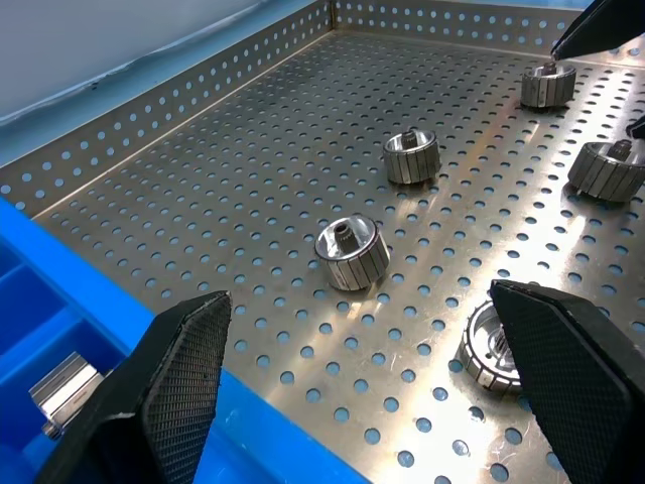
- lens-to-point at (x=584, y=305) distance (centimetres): 7.7
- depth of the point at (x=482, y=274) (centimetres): 21.4
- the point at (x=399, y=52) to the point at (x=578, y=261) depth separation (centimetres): 21.0
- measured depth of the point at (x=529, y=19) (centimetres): 36.4
